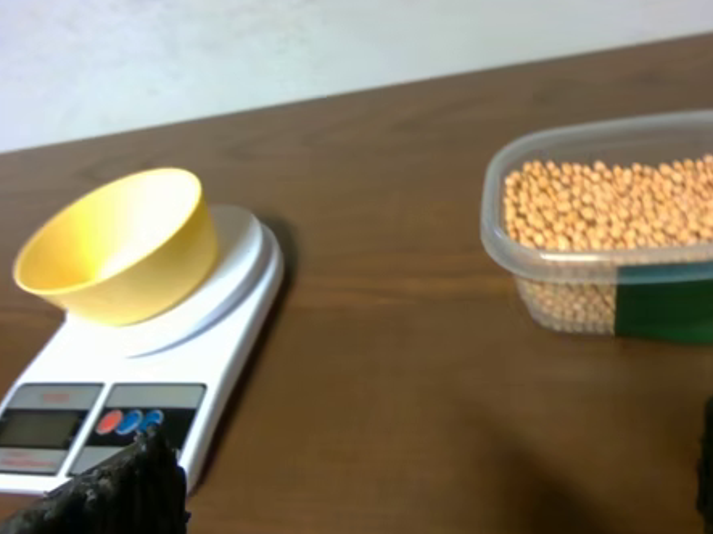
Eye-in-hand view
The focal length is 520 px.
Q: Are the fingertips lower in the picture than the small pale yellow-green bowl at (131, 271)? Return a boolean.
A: True.
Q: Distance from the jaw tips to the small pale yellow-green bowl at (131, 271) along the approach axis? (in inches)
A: It's 7.5 in.
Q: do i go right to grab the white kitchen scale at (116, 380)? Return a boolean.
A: False
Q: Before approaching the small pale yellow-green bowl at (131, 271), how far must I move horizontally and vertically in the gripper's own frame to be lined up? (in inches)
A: You'd move 6.4 in left and 1.7 in down.
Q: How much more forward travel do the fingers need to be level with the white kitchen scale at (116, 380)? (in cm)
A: Looks like 18.5 cm.
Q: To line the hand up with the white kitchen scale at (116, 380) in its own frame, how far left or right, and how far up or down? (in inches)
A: Move the gripper 7.3 in left and 4.4 in down.
